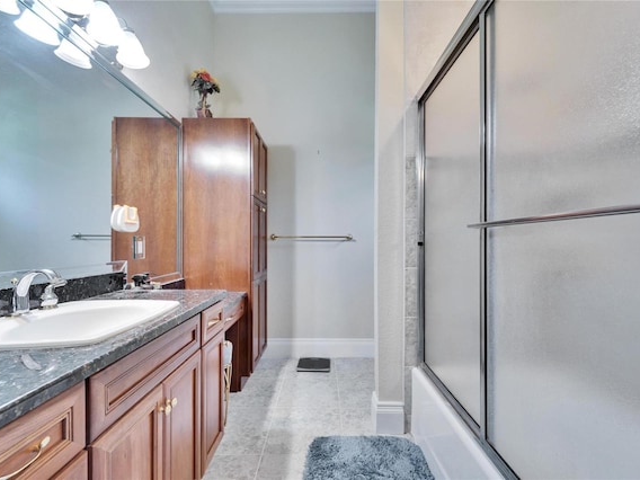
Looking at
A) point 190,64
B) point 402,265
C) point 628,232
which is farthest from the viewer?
point 190,64

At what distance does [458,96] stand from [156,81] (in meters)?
1.74

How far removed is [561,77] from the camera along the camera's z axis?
27.5 inches

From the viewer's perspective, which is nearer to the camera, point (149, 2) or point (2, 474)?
point (2, 474)

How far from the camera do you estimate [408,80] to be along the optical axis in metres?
1.57

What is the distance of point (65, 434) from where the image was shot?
0.57m

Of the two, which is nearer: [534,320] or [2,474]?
[2,474]

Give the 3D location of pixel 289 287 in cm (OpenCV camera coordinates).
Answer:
(-27, 43, 265)

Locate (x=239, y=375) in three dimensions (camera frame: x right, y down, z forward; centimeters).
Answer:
(-55, 93, 204)

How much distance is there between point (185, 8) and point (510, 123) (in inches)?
94.1

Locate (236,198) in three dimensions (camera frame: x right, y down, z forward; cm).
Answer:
(-57, -28, 204)

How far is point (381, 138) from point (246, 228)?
106cm

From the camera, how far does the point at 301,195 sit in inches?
104

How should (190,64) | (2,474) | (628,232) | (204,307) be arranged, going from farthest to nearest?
(190,64)
(204,307)
(628,232)
(2,474)

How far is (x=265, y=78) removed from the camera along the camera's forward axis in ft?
8.64

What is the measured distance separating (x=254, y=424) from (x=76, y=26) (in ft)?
6.73

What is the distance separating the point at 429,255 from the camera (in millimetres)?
1457

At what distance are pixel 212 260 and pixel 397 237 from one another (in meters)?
1.25

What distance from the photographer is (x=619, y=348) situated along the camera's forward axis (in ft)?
1.86

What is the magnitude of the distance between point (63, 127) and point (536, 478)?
1959 mm

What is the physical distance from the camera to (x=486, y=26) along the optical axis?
3.26 feet

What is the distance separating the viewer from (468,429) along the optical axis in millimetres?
1052

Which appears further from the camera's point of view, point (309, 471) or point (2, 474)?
point (309, 471)
